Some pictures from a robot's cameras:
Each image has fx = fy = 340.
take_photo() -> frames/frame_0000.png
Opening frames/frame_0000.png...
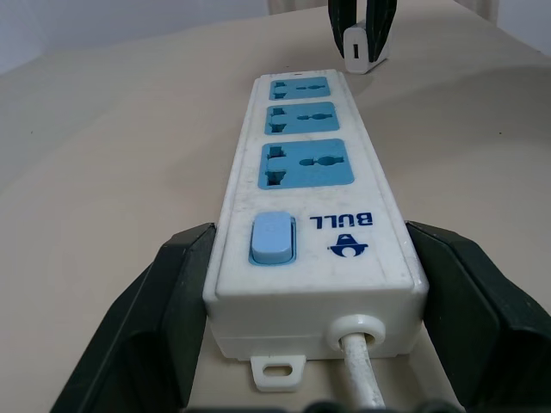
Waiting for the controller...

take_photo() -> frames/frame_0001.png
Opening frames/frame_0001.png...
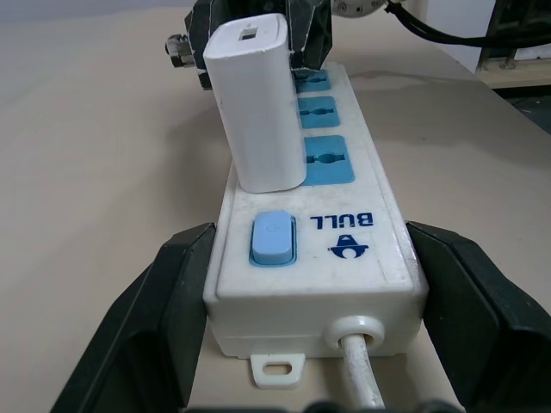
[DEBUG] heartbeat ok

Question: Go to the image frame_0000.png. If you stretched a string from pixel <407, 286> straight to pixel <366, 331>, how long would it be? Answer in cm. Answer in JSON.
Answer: {"estimate_cm": 1.6}

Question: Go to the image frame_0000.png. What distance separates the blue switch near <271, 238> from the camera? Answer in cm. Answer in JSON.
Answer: {"estimate_cm": 8.8}

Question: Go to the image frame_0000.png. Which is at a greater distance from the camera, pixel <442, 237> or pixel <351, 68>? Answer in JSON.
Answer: {"estimate": "pixel <351, 68>"}

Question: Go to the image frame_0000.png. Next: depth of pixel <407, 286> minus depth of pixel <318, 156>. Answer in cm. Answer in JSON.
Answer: {"estimate_cm": -4.8}

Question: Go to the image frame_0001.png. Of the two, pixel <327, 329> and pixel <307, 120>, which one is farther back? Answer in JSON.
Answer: {"estimate": "pixel <307, 120>"}

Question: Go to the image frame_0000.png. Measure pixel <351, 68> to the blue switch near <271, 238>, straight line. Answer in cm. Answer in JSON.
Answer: {"estimate_cm": 22.4}

